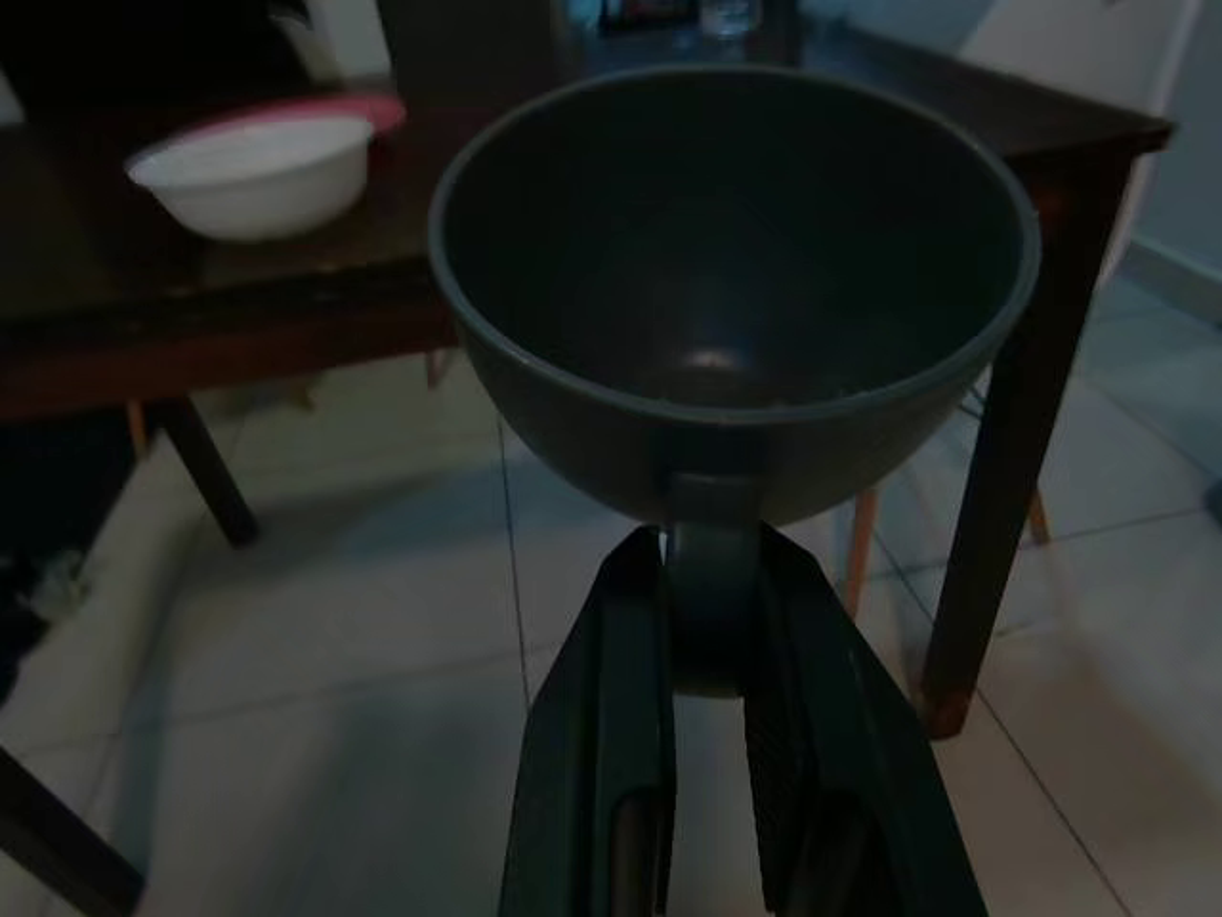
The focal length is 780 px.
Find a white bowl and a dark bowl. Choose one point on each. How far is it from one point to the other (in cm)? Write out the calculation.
White bowl: at (270, 180), depth ≈ 44.7 cm
Dark bowl: at (739, 276), depth ≈ 15.6 cm
Gap in the image plane ≈ 25.3 cm
Depth gap = 44.7 − 15.6 = 29.1 cm
Straight-line distance = √(gap in the image plane² + depth gap²) = √(25.3² + 29.1²) = 38.6 cm
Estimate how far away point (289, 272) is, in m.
0.44
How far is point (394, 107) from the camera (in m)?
0.72
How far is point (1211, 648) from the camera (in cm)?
94.1
